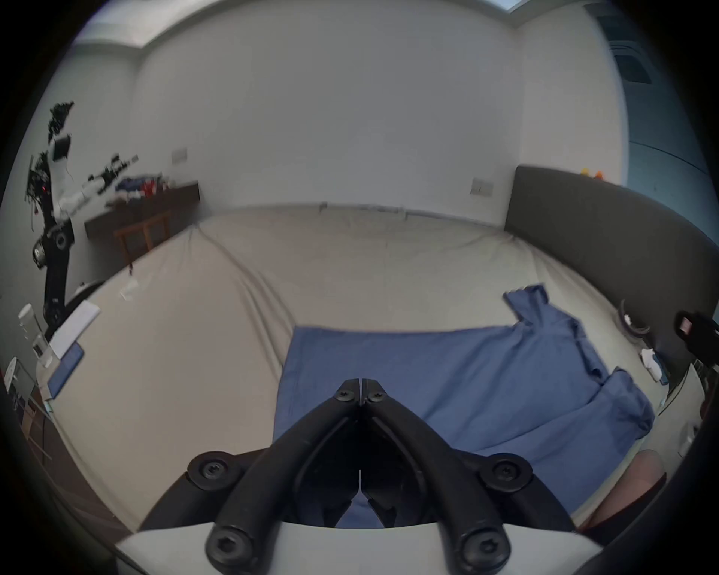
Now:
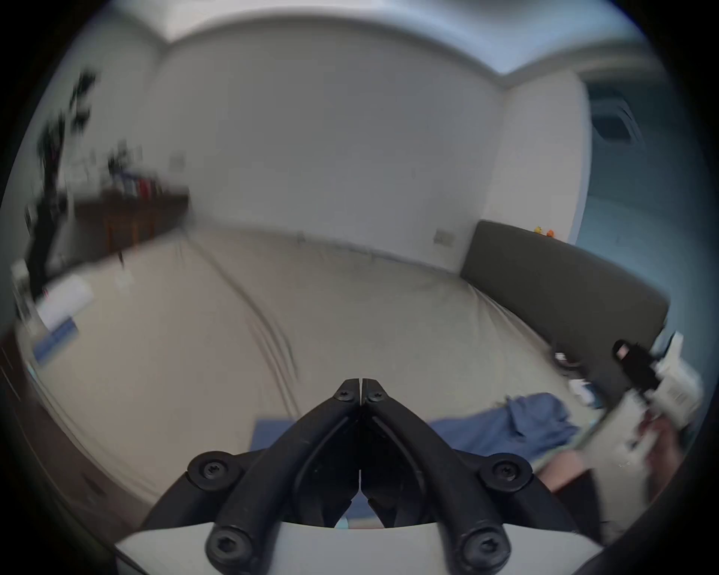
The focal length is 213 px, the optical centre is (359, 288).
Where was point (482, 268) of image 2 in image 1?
[527, 220]
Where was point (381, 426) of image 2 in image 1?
on the gripper
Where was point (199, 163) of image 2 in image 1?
[202, 155]
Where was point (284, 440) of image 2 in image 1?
on the gripper
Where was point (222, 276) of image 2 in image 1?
[230, 262]
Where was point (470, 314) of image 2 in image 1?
[526, 272]
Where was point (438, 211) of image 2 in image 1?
[471, 159]
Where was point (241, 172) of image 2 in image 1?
[248, 152]
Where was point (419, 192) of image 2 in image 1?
[446, 141]
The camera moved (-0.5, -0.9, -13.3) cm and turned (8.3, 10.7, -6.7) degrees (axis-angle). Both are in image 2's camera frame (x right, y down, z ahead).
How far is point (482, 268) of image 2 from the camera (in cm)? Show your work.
Same point in image 1: (527, 220)
Lens distortion: too large to triangulate
Depth ≈ 137.2 cm
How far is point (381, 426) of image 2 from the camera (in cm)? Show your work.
Same point in image 1: it moves with the camera, so can't triangulate
Depth ≈ 7.0 cm
